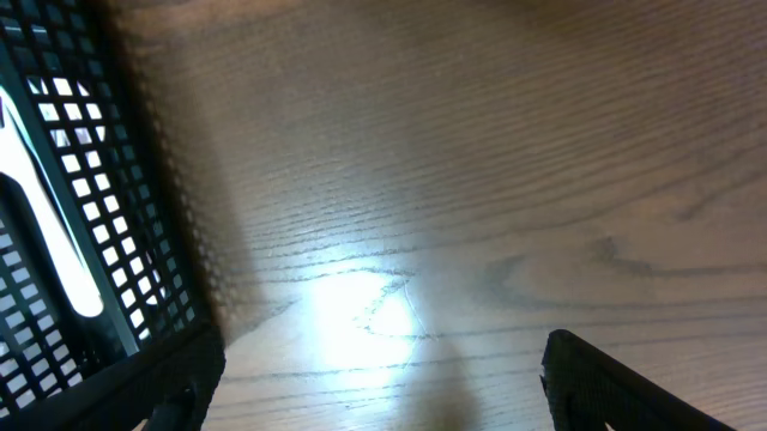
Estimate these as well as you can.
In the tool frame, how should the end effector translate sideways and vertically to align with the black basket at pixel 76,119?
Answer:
left: 15.2 centimeters, then up: 3.4 centimeters
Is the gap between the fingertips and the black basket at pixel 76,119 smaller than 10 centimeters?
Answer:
no
